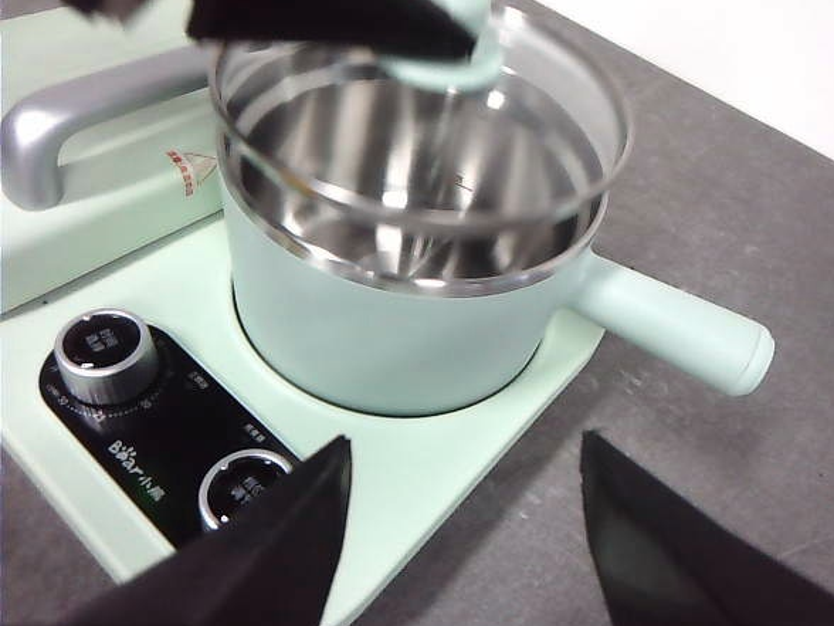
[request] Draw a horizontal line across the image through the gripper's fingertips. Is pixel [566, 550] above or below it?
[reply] below
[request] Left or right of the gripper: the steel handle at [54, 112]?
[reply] left
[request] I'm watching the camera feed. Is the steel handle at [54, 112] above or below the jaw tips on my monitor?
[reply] above
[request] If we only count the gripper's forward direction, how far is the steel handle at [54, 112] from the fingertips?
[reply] about 6.1 inches
